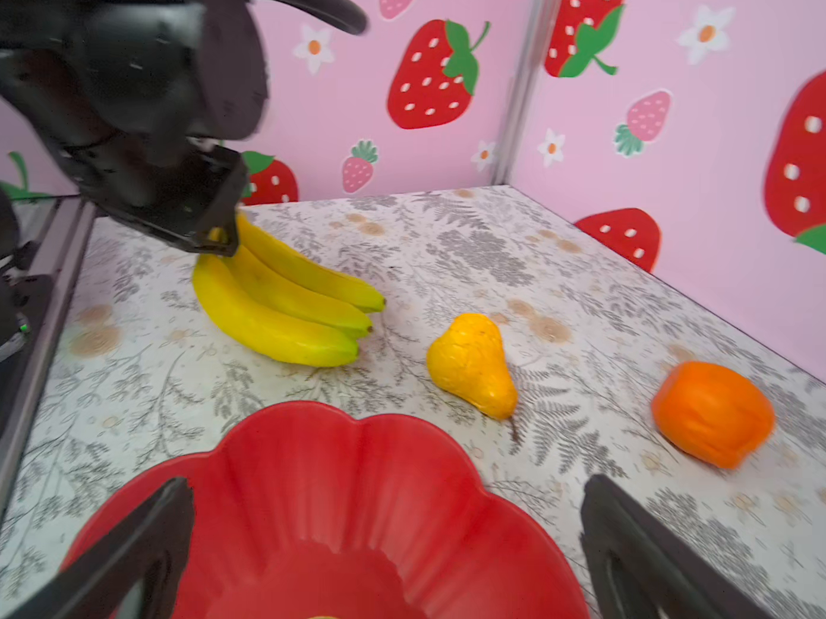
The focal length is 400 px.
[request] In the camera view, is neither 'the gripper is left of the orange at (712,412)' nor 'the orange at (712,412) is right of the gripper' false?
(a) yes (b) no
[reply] a
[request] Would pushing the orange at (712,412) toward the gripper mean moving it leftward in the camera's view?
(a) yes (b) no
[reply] a
